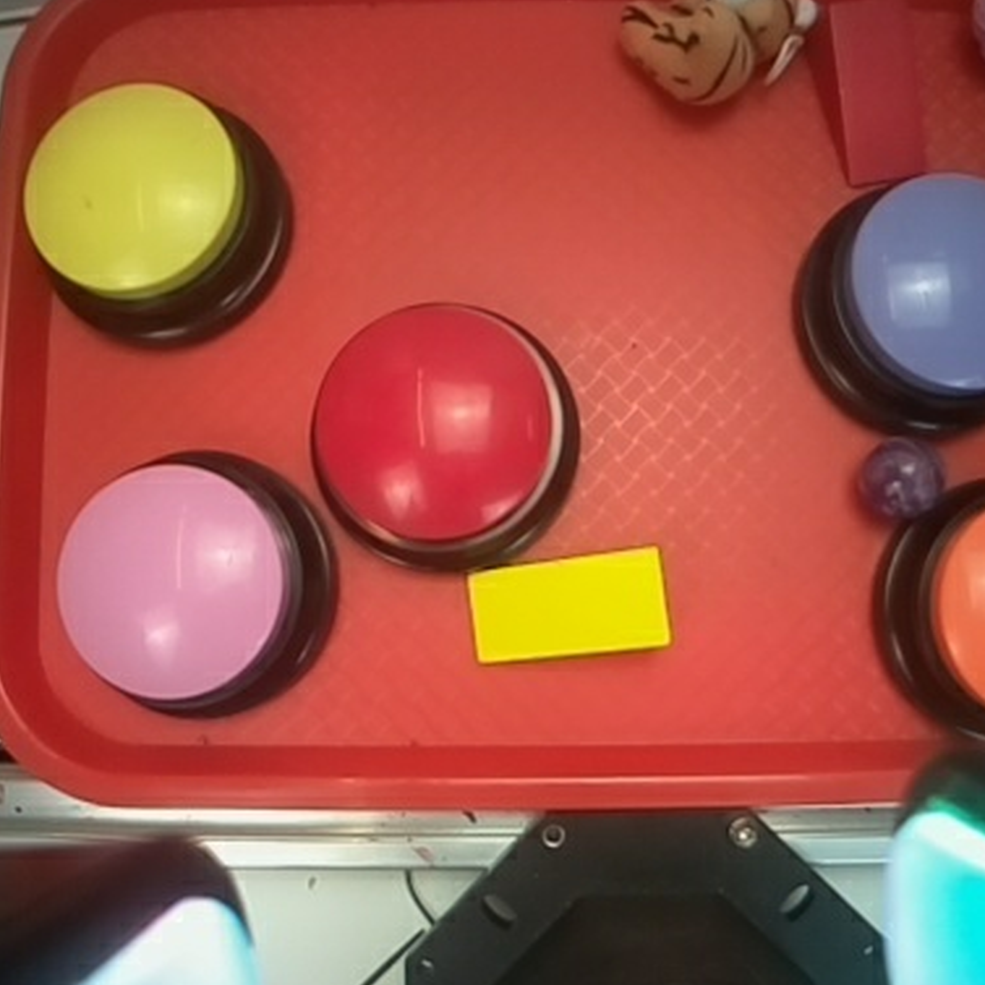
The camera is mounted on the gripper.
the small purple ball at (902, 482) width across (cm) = 2.7
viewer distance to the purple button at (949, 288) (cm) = 26.3
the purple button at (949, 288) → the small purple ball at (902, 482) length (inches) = 2.4
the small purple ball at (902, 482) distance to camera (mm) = 270
